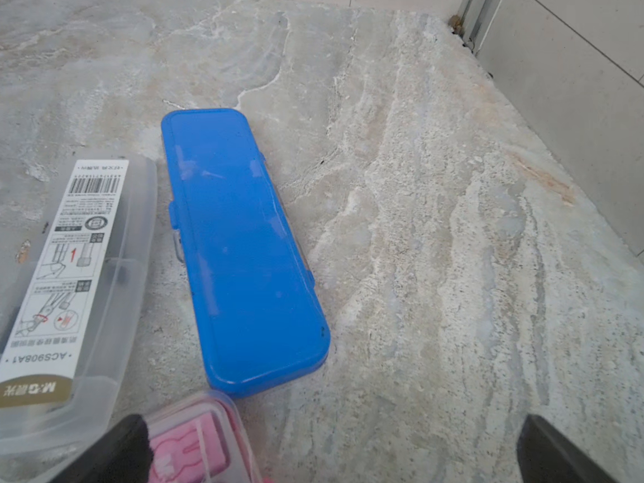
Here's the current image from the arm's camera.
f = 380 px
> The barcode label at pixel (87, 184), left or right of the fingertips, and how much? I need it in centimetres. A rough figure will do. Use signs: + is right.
-12
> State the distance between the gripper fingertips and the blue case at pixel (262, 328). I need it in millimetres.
64
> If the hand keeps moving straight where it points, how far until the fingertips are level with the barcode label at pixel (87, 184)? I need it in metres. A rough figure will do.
0.11
